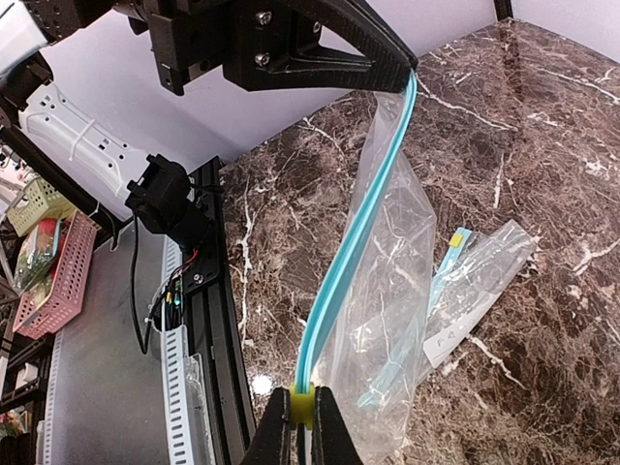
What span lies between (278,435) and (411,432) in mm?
225

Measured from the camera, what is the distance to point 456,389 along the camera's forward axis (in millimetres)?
234

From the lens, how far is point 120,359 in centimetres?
43.8

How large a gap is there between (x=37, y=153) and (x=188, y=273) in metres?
0.43

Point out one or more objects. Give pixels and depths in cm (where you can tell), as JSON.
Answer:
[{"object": "spare clear bag", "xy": [480, 281]}, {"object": "pink crate", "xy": [58, 291], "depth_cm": 53.1}]

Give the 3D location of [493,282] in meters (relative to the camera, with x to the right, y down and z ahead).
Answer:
(0.173, 0.044, 0.262)

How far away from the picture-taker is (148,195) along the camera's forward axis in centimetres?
39.2

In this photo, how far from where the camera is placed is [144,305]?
0.48 m

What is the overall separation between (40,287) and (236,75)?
0.76 meters

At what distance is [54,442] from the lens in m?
0.40

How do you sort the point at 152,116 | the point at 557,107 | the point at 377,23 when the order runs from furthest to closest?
the point at 152,116 → the point at 557,107 → the point at 377,23

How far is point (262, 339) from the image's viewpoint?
13.95 inches

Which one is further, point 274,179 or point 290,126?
point 290,126

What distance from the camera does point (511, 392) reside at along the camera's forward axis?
210 millimetres

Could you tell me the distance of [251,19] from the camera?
115 millimetres

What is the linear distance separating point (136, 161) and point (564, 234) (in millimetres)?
499

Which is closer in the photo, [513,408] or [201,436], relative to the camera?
[513,408]

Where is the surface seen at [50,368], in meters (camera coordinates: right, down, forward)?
(-0.530, 0.286, 0.525)
